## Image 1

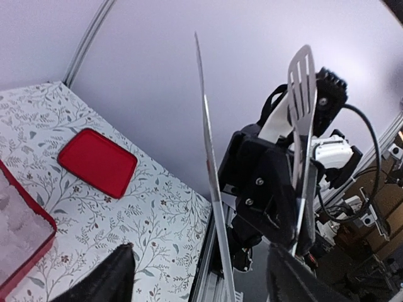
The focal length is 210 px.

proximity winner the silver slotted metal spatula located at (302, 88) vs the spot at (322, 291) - The spot at (322, 291).
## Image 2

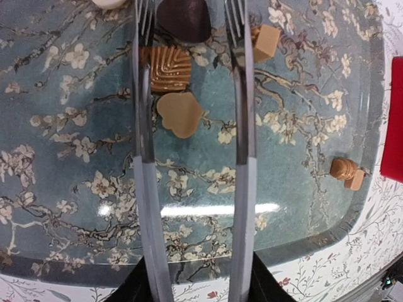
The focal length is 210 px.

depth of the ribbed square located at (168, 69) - 11.3 cm.
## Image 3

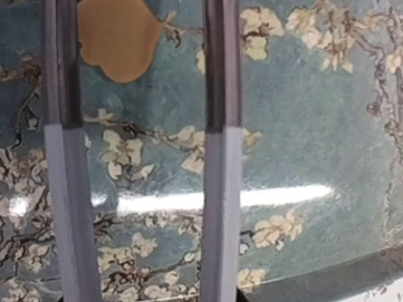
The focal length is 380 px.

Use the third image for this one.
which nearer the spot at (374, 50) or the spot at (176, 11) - The spot at (176, 11).
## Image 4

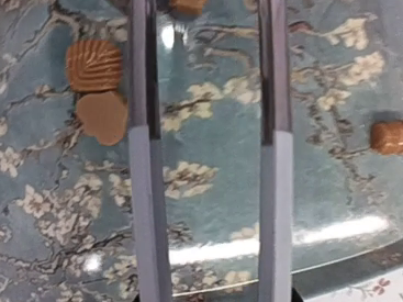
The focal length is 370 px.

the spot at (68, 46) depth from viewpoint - 18.2 cm.
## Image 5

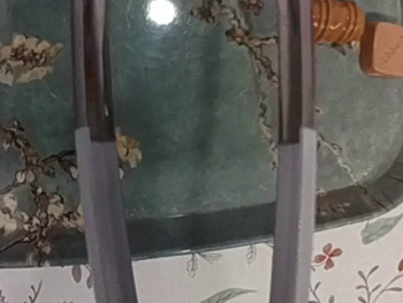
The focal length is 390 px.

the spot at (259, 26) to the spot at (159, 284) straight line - 12.7 cm.
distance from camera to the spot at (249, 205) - 17.6 cm.
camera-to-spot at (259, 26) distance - 16.1 cm.
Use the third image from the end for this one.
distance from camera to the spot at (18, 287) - 13.9 cm.
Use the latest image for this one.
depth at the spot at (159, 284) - 18.2 cm.
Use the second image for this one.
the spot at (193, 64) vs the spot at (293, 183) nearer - The spot at (193, 64).
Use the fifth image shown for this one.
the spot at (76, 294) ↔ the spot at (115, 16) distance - 13.0 cm.
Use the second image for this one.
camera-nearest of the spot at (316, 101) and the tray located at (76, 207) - The tray located at (76, 207).
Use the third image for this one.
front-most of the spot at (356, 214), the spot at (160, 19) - The spot at (160, 19).
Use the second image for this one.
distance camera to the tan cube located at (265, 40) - 11.7 cm.
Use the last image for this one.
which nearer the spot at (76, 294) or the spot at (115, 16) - The spot at (115, 16).
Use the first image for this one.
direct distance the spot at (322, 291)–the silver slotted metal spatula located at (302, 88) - 13.7 cm.
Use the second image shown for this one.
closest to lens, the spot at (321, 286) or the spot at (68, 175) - The spot at (68, 175).
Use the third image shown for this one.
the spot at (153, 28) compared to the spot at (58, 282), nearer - The spot at (153, 28).
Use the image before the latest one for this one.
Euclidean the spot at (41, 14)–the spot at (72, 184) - 9.3 cm.
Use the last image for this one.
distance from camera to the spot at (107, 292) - 6.9 cm.
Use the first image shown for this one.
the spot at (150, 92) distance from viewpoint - 66.6 cm.
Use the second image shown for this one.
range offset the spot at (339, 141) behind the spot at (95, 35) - 7.5 cm.
